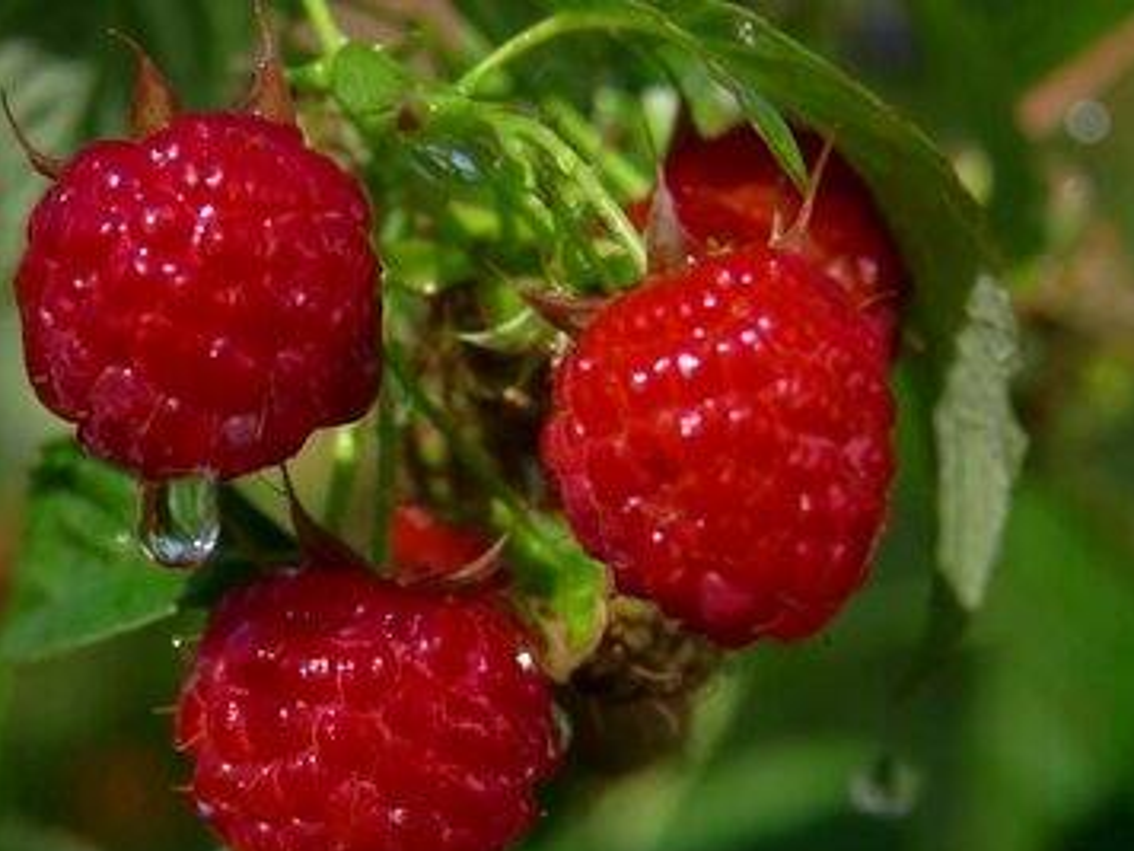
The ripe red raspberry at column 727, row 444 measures 0.6 inches across.
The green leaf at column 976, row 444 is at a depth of 9.2 inches.
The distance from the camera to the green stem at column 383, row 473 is 9.1 inches.
